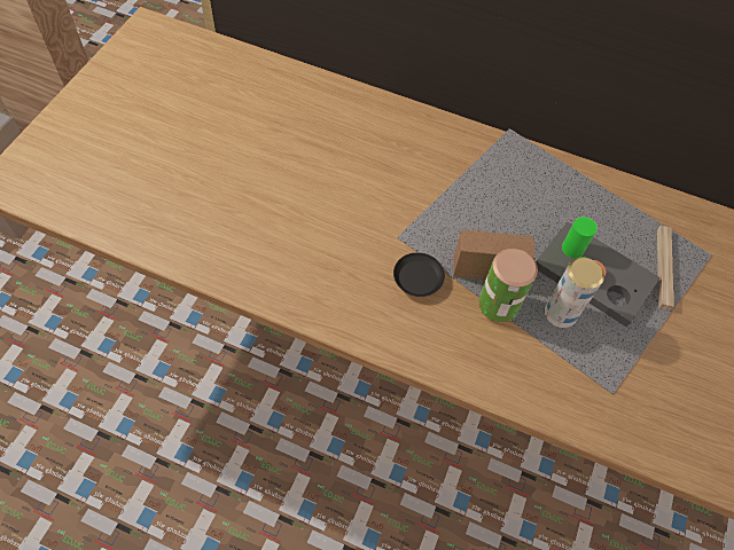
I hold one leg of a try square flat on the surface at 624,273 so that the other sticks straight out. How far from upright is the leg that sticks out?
0 degrees
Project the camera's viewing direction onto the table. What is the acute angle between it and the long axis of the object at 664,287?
7 degrees
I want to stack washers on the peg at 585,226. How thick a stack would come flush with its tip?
7 cm
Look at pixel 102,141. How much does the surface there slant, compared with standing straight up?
90 degrees
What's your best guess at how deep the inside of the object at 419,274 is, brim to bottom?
1 cm
